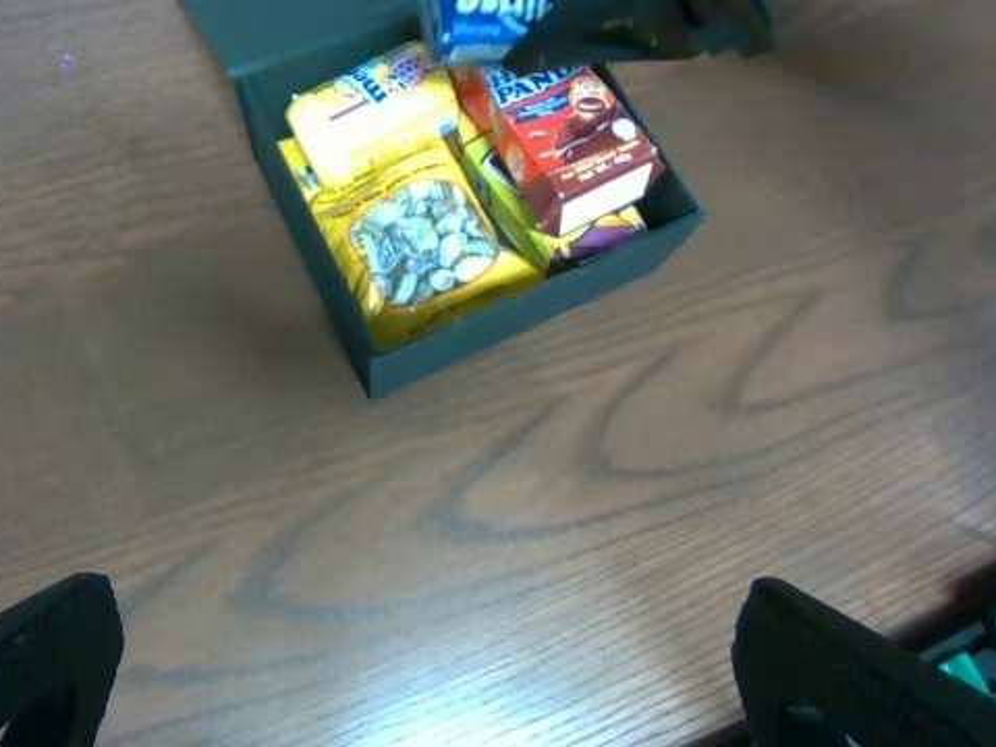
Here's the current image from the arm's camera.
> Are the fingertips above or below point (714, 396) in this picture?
Below.
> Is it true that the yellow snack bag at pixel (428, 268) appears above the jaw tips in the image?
Yes.
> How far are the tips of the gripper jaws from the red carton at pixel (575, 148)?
12.0 inches.
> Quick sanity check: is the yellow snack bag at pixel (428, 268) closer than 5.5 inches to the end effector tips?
No.
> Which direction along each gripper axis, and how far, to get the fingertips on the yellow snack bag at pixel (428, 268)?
Right: 0.1 inches; down: 1.7 inches; forward: 12.1 inches.
